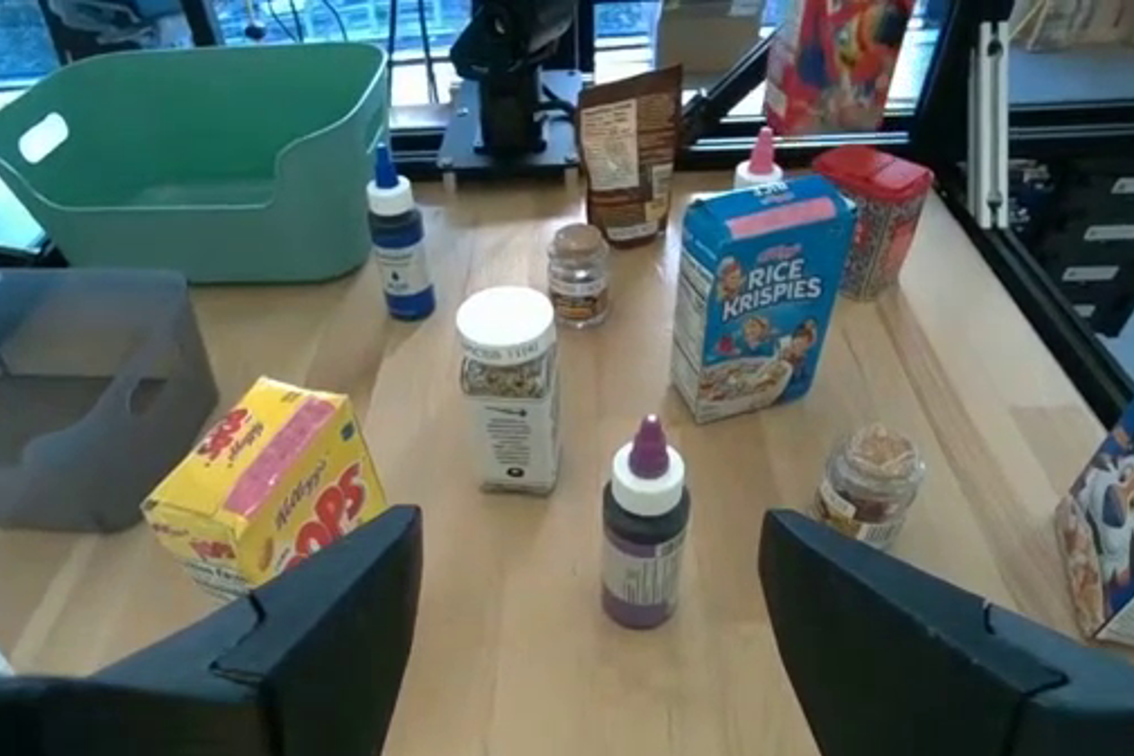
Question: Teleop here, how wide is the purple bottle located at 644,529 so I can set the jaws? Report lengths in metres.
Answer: 0.034 m

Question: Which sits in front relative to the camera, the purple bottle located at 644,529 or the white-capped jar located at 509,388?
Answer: The purple bottle

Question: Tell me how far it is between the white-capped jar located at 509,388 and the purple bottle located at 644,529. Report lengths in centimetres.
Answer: 9.6 cm

